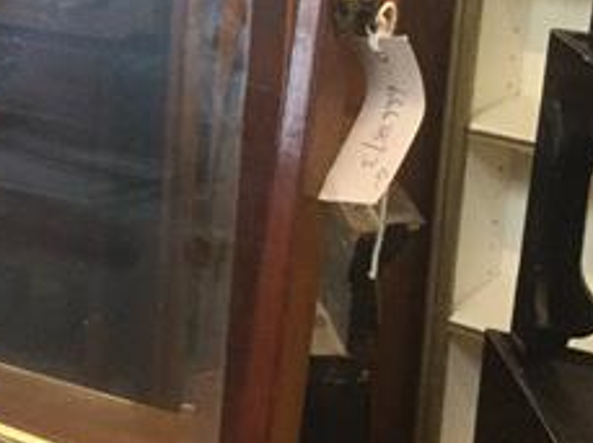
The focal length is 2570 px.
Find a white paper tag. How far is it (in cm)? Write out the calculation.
Location: (379, 125)
Edges: (353, 200), (407, 40)
Span in pixels = √((407 - 353)² + (200 - 40)²) = 169 px
Actual span ≈ 7.0 cm
Distance = focal length · actual span / span in pixels = 2570 · 7.0 / 169 = 106.4 cm
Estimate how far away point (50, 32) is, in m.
1.271
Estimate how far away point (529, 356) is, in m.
1.621
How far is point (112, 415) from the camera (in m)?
1.231
